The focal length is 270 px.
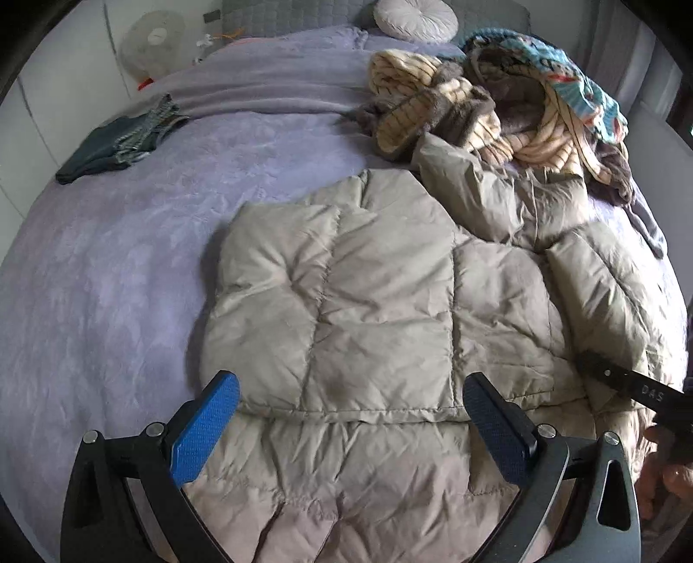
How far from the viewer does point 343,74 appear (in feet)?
1.52

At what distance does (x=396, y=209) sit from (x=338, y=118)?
27.6 cm

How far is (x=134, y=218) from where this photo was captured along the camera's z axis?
0.26 m

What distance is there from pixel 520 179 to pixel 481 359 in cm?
20.6

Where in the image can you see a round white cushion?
(415,17)

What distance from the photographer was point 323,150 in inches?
12.51

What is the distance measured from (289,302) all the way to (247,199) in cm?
15.6

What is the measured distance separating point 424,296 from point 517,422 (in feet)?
0.41

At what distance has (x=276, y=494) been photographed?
12.9 cm

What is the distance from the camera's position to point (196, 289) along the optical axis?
8.56 inches

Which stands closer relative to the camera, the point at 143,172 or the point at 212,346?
the point at 212,346

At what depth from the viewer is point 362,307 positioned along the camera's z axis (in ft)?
0.59

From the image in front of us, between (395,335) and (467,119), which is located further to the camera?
(467,119)

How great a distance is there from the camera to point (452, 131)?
0.808 feet

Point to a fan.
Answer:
(151, 43)

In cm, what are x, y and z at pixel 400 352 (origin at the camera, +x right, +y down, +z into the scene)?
(3.2, 3.6, 16.5)

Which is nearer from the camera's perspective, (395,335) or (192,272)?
(395,335)

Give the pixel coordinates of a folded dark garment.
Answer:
(116, 143)

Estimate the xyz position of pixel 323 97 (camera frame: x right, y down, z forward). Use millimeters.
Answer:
(-48, -360, 389)

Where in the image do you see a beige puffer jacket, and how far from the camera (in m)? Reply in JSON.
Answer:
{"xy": [381, 312], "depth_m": 0.178}

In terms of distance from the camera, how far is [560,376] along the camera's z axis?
6.19 inches

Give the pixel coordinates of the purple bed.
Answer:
(108, 277)
